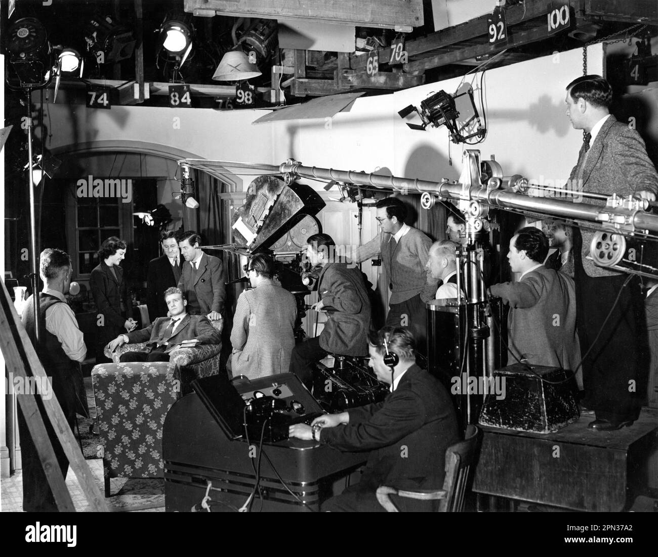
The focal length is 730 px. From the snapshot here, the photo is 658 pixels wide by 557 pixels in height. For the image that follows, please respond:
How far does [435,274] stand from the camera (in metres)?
5.21

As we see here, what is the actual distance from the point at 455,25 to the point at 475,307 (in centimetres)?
320

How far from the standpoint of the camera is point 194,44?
7461 millimetres

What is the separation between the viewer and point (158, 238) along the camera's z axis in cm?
996

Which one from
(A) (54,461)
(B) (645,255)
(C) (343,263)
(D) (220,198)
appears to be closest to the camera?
(A) (54,461)

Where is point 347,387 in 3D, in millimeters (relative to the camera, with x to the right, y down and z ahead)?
(138, 816, 5453)

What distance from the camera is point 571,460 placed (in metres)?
3.20

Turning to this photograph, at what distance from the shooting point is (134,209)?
9977 mm

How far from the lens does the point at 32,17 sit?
484cm

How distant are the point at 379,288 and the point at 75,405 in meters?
3.43

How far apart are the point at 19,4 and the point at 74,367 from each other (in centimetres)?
389

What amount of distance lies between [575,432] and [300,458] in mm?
1260

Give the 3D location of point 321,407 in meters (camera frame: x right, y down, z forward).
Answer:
(-0.04, 0.70, 3.97)

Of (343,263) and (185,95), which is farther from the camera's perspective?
(185,95)

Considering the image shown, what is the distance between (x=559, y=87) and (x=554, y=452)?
10.4 feet

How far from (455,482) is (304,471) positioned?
2.38 ft

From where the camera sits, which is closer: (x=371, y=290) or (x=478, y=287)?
(x=478, y=287)

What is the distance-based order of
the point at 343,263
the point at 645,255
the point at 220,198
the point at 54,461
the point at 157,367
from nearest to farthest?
the point at 54,461 < the point at 645,255 < the point at 157,367 < the point at 343,263 < the point at 220,198

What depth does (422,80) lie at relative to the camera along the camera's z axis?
265 inches

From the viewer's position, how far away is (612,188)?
3461mm

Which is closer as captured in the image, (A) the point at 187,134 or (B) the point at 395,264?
(B) the point at 395,264

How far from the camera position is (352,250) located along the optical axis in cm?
727

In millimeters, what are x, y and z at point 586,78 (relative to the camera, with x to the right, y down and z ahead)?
(1256, -978, 3568)
